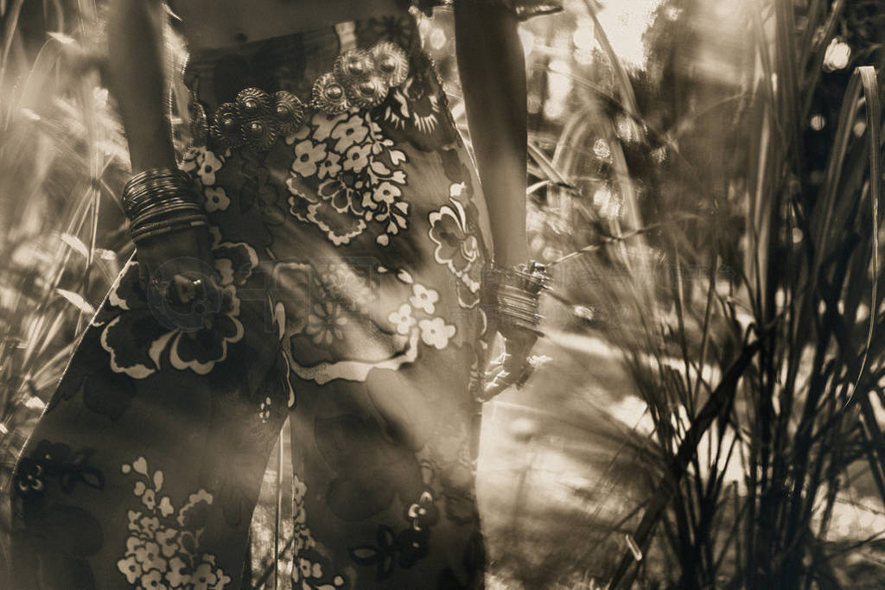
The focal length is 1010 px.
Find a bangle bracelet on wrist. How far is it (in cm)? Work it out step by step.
Position in the image: (160, 204)
Endpoints: (123, 204), (201, 209)
Size in pixels = sqrt((201 - 123)**2 + (209 - 204)**2) = 78 px
True size ~ 7.4 cm
Distance from the camera = focal length * true size / size in pixels = 1010 * 7.4 / 78 = 95.8 cm
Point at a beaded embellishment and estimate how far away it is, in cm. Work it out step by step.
Position in the image: (291, 111)
Endpoints: (194, 138), (408, 62)
Size in pixels = sqrt((408 - 194)**2 + (138 - 62)**2) = 227 px
True size ~ 21.7 cm
Distance from the camera = focal length * true size / size in pixels = 1010 * 21.7 / 227 = 96.6 cm
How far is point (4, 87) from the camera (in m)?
1.136
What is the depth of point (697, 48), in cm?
106.8
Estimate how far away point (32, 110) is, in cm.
112.8
